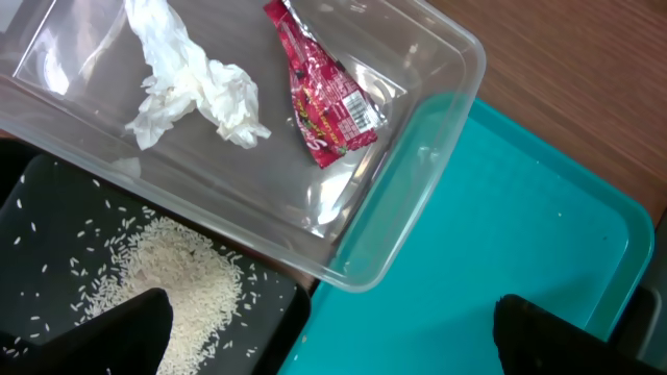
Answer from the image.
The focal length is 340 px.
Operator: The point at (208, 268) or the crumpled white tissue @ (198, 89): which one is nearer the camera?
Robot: The crumpled white tissue @ (198, 89)
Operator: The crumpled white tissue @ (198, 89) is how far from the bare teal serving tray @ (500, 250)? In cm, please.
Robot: About 32.0 centimeters
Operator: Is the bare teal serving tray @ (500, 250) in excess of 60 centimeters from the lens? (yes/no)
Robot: No
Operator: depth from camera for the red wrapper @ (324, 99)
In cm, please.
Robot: About 28.0 centimeters
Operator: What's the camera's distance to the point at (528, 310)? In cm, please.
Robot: About 8.1 centimeters
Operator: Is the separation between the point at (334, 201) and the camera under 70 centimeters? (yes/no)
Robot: Yes
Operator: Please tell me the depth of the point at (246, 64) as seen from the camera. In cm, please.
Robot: About 29.9 centimeters
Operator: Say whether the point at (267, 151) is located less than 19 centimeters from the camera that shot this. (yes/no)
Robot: No
